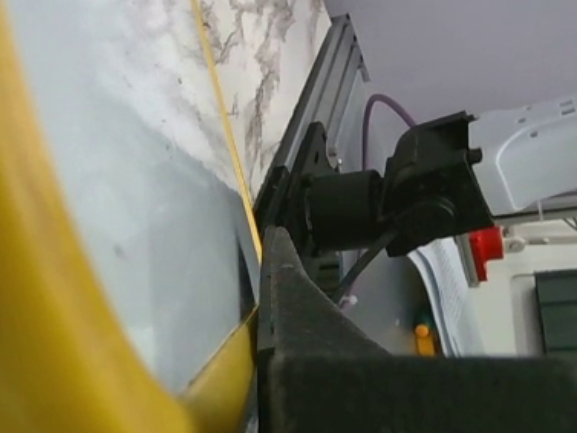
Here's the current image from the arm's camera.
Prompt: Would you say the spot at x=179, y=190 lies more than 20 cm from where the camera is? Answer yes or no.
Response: yes

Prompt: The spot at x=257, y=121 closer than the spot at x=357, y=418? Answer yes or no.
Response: no

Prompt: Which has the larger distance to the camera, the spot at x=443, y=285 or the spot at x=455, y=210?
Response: the spot at x=443, y=285

